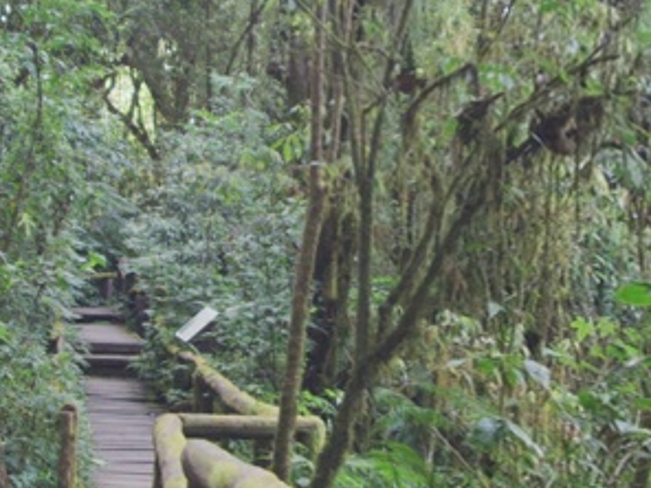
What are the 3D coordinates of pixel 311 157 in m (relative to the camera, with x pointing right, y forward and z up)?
(-0.07, 5.51, 0.42)

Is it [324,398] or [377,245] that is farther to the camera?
[324,398]

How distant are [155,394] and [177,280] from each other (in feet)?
4.82

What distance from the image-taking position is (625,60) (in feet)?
12.4

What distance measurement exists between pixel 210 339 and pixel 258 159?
15.9ft

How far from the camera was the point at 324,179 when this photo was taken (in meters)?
4.75

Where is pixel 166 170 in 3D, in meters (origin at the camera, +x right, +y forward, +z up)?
(-2.54, 17.79, 1.18)

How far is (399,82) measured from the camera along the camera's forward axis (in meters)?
4.28

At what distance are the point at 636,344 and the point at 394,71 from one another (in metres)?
1.59

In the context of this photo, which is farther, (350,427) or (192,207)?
(192,207)

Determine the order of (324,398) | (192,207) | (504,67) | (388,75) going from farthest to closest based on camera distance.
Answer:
(192,207), (324,398), (388,75), (504,67)

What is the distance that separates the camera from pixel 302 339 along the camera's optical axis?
496 centimetres

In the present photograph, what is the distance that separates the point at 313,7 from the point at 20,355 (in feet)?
17.1

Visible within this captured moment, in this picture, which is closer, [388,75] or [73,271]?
[388,75]

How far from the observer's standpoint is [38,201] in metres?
10.4

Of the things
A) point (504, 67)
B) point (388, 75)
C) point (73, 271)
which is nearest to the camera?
point (504, 67)

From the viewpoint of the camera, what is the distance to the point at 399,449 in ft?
13.3

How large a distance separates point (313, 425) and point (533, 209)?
2.90m

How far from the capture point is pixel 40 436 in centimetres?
850

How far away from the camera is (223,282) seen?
45.5 feet

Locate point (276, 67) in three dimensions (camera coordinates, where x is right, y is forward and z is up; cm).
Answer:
(-75, 1694, 266)

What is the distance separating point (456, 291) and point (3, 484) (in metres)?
4.81

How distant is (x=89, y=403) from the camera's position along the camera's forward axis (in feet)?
43.0
